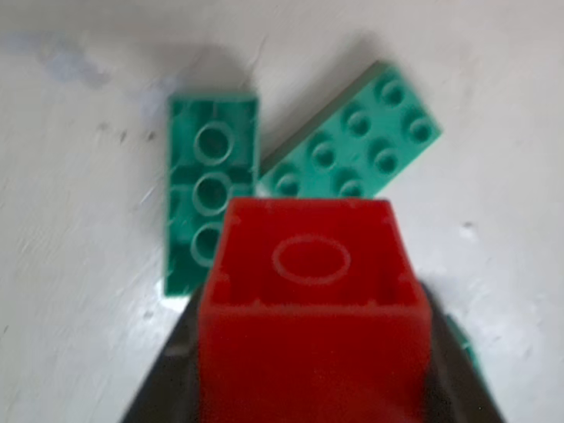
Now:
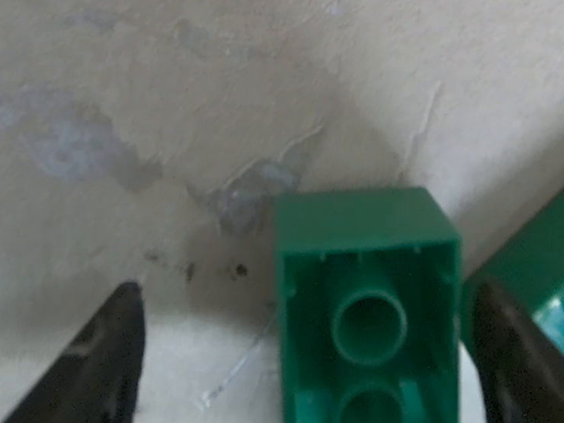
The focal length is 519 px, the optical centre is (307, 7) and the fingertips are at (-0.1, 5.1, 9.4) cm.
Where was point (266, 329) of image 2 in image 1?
[164, 172]
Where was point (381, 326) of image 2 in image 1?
[218, 143]
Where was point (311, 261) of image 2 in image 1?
[181, 110]
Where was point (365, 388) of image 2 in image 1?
[209, 176]
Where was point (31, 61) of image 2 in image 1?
[43, 16]
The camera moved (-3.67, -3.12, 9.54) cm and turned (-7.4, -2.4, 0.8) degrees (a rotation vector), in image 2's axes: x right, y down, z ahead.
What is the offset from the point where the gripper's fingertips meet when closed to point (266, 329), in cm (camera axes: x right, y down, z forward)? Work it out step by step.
Match in image 1: (164, 172)
Lens distortion: small
Corrected for the turn = (164, 172) rotated by (7.4, 2.4, -0.8) degrees = (193, 101)
Parallax in y = 101 − 329 = -228 px
Pixels from centre = 101 − 7 = 94 px
Depth = (focal length × move down − pixels from centre × move ahead) / parallax = (519 × (-3.12) − 94 × 9.54) / (-228) = (-1619.28 − 896.76) / (-228) = -2516.04 / (-228) = 11.0 cm
Right of the camera ≈ -0.9 cm
Down from the camera ≈ 6.4 cm
From the fingertips = (right, down, depth) − fingertips = (-0.9, 6.4, 11.0) − (-0.1, 5.1, 9.4) = (-0.8, 1.3, 1.6) cm
Between the fingers? no
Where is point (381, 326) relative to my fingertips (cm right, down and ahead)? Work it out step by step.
Match in image 1: (218, 143)
Lens distortion: small
Corrected for the turn = (218, 143) rotated by (7.4, 2.4, -0.8) degrees = (244, 74)
Parallax in y = 74 − 326 = -252 px
Pixels from centre = 74 − 7 = 67 px
Depth = (focal length × move down − pixels from centre × move ahead) / parallax = (519 × (-3.12) − 67 × 9.54) / (-252) = (-1619.28 − 639.18) / (-252) = -2258.46 / (-252) = 9.0 cm
Right of the camera ≈ 1.3 cm
Down from the camera ≈ 5.2 cm
From the fingertips = (right, down, depth) − fingertips = (1.3, 5.2, 9.0) − (-0.1, 5.1, 9.4) = (1.4, 0.1, -0.4) cm
Between the fingers? yes
